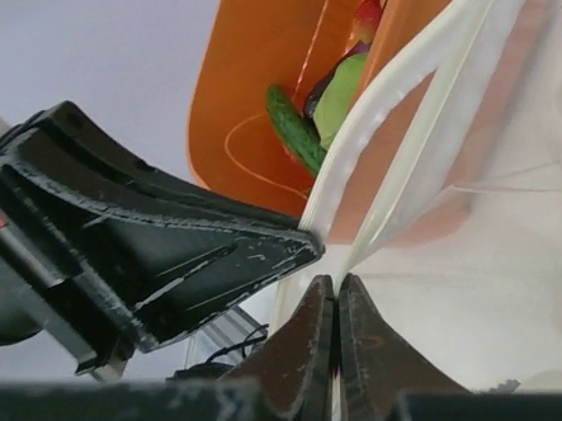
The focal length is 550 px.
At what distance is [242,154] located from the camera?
22.86 inches

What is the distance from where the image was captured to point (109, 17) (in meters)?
0.739

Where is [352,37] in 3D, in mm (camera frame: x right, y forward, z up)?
(76, 580, 186)

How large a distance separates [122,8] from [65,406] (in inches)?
30.89

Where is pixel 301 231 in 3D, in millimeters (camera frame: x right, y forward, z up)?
(8, 224, -9)

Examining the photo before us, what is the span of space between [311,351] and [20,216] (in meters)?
0.152

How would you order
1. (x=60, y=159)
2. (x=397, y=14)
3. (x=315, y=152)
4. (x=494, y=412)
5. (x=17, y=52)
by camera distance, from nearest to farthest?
(x=494, y=412) < (x=60, y=159) < (x=397, y=14) < (x=315, y=152) < (x=17, y=52)

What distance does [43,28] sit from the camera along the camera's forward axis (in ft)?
2.352

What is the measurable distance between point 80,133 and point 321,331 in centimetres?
16.8

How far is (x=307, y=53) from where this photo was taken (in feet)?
1.944

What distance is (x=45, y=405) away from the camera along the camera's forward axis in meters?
0.033

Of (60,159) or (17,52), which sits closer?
(60,159)

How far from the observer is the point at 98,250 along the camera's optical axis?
22.0cm

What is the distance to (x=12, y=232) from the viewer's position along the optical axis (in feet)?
0.666

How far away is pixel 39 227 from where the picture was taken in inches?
8.19

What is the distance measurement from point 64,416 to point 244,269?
0.198 m

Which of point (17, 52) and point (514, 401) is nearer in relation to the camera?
point (514, 401)

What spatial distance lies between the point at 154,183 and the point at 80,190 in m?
0.031

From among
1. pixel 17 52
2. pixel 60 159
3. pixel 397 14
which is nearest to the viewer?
pixel 60 159

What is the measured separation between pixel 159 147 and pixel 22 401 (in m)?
0.784

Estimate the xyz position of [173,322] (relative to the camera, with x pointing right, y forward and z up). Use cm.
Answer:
(-4.6, 23.8, -4.8)

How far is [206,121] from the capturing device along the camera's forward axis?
573 mm
